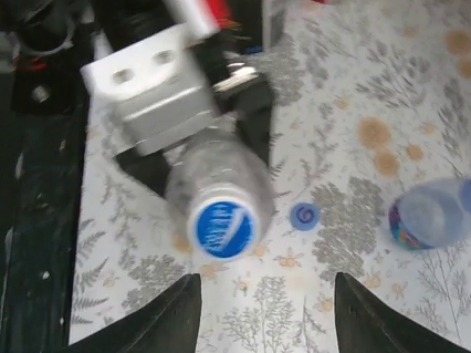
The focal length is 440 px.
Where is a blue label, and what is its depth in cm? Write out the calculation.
Pixel: (224, 226)
Edge pixels: (224, 201), (224, 258)
Size in the image = 258 − 201 = 57 px
True size ≈ 2.4 cm
Depth = focal length × true size ÷ size in the image = 440 × 2.4 ÷ 57 = 18.5 cm
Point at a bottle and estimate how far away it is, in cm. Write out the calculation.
Pixel: (437, 215)
Edge pixels: (438, 179), (456, 241)
Size in the image = √((456 − 438)² + (241 − 179)²) = 65 px
True size ≈ 5.8 cm
Depth = focal length × true size ÷ size in the image = 440 × 5.8 ÷ 65 = 39.3 cm
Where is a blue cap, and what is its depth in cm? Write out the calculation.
Pixel: (304, 213)
Edge pixels: (290, 216), (320, 216)
Size in the image = 320 − 290 = 30 px
True size ≈ 3.3 cm
Depth = focal length × true size ÷ size in the image = 440 × 3.3 ÷ 30 = 48.4 cm
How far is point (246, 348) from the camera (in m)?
0.45
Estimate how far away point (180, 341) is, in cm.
11.5
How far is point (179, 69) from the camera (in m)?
0.19
